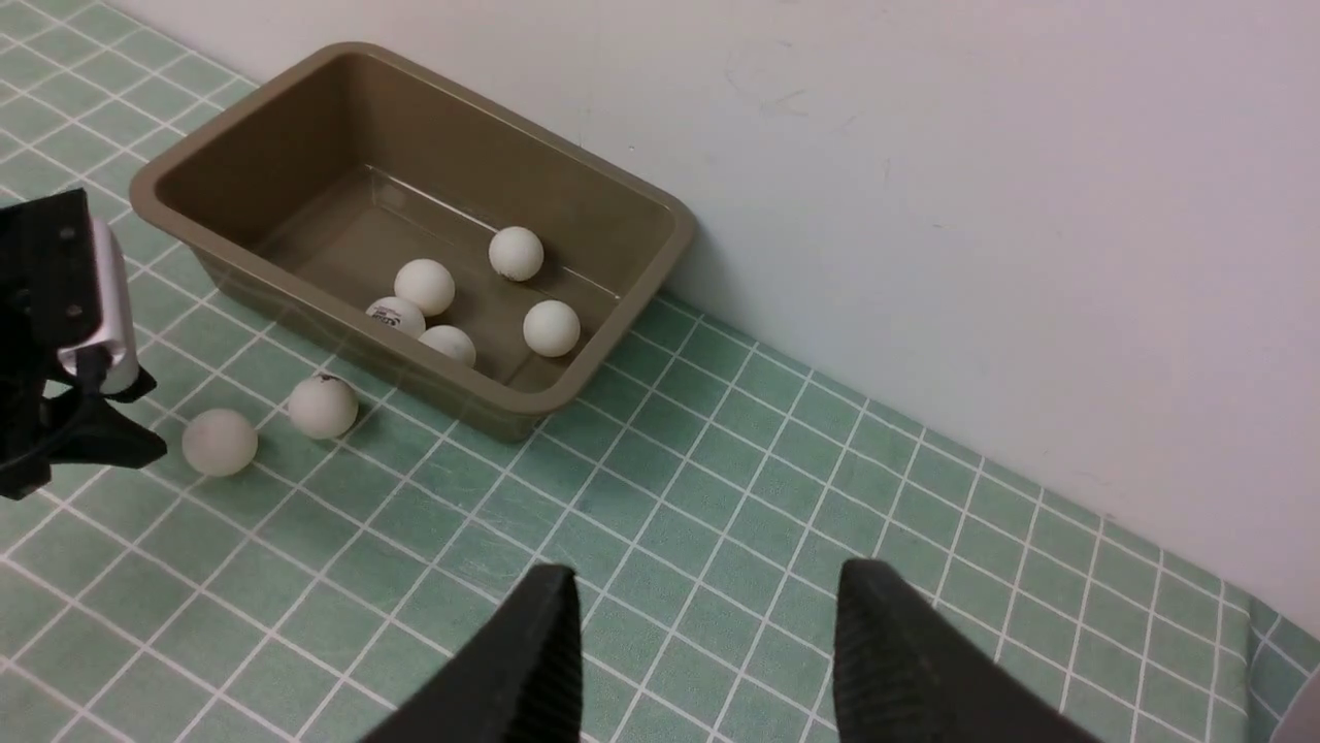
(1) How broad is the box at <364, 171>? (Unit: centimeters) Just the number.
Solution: 21.2
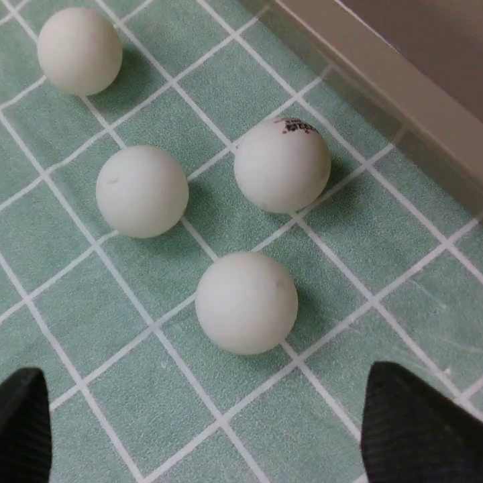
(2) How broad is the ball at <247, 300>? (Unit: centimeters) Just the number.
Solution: 3.9
